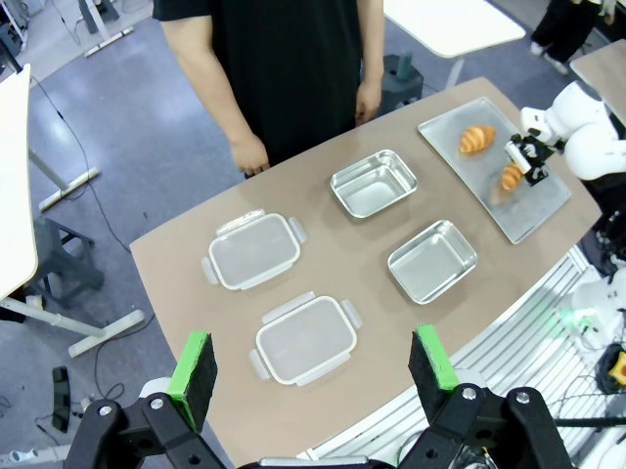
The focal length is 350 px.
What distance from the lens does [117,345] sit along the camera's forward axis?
155.2cm

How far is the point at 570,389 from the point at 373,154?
0.874 m

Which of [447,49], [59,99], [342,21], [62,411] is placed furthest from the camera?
[59,99]

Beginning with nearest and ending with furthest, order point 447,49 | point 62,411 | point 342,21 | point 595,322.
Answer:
1. point 342,21
2. point 595,322
3. point 447,49
4. point 62,411

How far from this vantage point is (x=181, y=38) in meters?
0.579

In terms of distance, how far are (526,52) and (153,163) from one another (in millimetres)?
3086

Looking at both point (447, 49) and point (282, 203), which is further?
point (447, 49)

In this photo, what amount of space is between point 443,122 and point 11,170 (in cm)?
141.4

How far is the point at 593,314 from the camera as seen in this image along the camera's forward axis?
76.2 centimetres

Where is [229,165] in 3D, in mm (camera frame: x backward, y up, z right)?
(-1905, 412, -463)

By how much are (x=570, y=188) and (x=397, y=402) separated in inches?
31.15

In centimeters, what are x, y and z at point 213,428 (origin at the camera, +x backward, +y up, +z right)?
(-63.4, -38.5, -20.2)

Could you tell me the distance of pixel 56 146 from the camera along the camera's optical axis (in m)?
1.996

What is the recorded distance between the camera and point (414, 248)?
0.777 meters

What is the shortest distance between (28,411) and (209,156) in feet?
6.095

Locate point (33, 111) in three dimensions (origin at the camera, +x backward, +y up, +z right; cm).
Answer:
(-214.2, 105.9, -230.7)

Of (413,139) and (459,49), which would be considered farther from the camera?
(459,49)

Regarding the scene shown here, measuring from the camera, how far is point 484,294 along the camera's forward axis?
0.741m

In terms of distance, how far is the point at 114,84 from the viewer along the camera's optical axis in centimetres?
220.1

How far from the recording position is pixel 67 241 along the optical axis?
1.568 meters

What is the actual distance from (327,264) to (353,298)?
9.4cm

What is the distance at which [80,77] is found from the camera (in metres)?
2.263
